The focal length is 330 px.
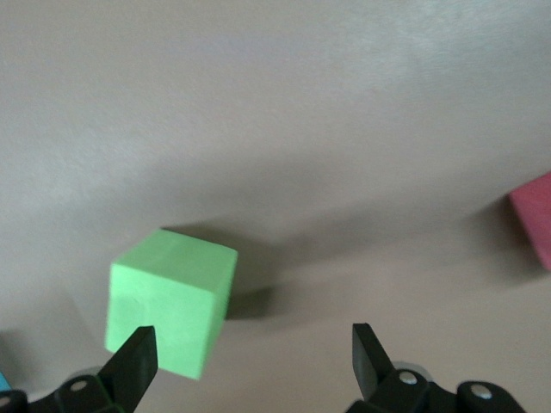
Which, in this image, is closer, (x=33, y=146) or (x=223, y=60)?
(x=223, y=60)

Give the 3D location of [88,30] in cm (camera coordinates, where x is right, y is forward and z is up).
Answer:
(-11.8, 20.5, 11.1)

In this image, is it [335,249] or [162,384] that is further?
[162,384]

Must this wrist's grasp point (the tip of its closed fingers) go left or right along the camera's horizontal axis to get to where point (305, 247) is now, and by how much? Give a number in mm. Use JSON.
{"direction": "right", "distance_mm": 30}

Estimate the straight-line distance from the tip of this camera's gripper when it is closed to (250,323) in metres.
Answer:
0.091

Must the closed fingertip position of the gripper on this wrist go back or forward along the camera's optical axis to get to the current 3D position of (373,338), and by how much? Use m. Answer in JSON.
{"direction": "back", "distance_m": 0.031}

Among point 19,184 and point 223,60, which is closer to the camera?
point 223,60

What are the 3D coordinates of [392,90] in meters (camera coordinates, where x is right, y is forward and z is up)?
(0.068, 0.196, 0.069)

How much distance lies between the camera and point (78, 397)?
0.316ft

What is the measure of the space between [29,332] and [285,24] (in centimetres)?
31.0

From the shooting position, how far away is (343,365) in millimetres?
252

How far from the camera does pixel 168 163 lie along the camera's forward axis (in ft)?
0.732

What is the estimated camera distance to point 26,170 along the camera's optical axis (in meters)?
0.236

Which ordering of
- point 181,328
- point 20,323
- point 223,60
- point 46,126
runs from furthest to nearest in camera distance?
point 20,323
point 46,126
point 223,60
point 181,328

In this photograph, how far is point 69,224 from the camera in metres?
0.244

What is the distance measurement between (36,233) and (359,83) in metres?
0.254

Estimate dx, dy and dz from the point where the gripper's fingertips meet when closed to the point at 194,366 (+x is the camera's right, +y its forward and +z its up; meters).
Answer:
(-0.036, 0.023, -0.030)

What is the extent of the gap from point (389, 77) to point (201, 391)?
27.5 centimetres

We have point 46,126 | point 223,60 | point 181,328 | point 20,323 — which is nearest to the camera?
point 181,328

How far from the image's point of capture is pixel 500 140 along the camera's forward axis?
0.197 m

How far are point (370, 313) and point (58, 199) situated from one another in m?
0.239

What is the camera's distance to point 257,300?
0.801 ft

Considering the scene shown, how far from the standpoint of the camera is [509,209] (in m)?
0.207

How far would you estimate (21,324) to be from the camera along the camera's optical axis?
0.900 ft

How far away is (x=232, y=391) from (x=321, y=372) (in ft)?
0.249

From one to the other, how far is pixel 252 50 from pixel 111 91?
96mm

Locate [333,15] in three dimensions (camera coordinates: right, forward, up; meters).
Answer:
(0.032, 0.189, 0.110)
